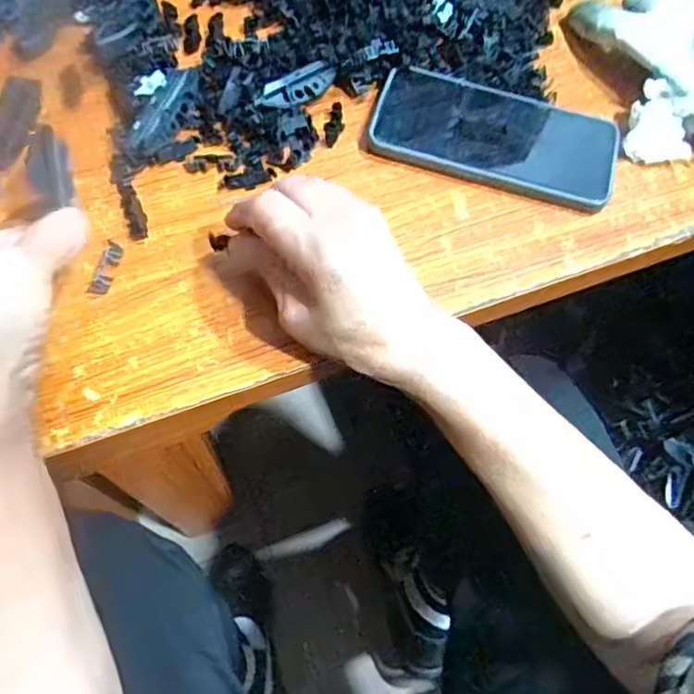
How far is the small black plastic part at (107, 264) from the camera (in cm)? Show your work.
Edges: (117, 243), (95, 295)
Actual size across the view ≈ 3.4 cm
Size in pixels = √((117 − 95)² + (295 − 243)²) = 56 px
Focal length ≈ 610 px
Depth = focal length × actual size ÷ size in pixels = 610 × 3.4 ÷ 56 = 37.0 cm
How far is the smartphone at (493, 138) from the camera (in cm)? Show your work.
Edges: (374, 106), (614, 173)
Actual size across the view ≈ 16.9 cm
Size in pixels = √((614 − 374)² + (173 − 106)²) = 249 px
Depth = focal length × actual size ÷ size in pixels = 610 × 16.9 ÷ 249 = 41.4 cm
